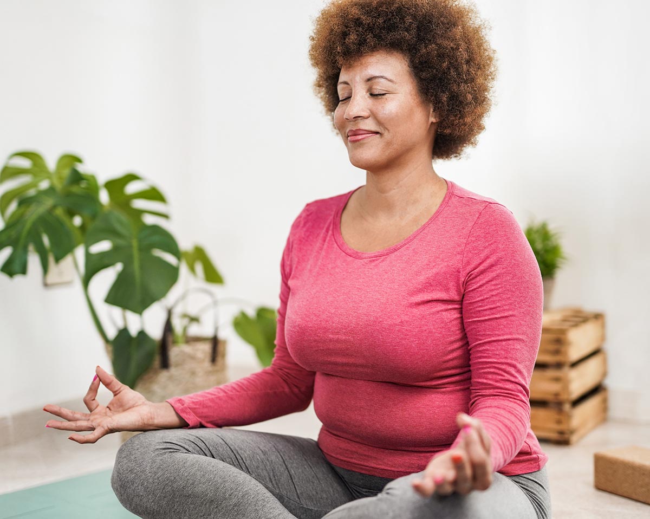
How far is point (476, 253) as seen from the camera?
3.86 feet

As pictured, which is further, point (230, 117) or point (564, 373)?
point (230, 117)

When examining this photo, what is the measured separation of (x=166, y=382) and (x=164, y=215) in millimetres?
509

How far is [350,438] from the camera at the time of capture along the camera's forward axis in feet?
4.29

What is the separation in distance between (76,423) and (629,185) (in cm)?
200

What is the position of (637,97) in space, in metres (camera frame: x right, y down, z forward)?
(1.04, -0.54, 2.54)

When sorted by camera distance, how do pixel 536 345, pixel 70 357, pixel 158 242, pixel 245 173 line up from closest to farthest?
1. pixel 536 345
2. pixel 158 242
3. pixel 70 357
4. pixel 245 173

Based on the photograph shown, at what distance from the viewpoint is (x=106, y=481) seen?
201 centimetres

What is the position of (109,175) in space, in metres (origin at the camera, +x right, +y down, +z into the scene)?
(-0.79, -0.31, 2.82)

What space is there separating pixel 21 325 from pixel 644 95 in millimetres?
2155

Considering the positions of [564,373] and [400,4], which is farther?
[564,373]

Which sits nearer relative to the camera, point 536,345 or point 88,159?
point 536,345

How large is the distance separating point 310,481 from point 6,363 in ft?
4.74

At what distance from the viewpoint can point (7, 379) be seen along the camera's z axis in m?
2.39

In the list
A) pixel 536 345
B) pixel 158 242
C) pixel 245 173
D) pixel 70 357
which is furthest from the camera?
pixel 245 173

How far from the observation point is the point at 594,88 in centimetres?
262

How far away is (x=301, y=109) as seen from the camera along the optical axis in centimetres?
309

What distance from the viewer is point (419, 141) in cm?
133

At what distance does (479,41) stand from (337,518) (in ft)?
2.81

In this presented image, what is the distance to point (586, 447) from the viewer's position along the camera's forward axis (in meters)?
2.35

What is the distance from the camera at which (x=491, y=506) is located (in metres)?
1.01

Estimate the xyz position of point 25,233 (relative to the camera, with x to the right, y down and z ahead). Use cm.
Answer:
(-83, -7, 212)

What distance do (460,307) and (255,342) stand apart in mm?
1297
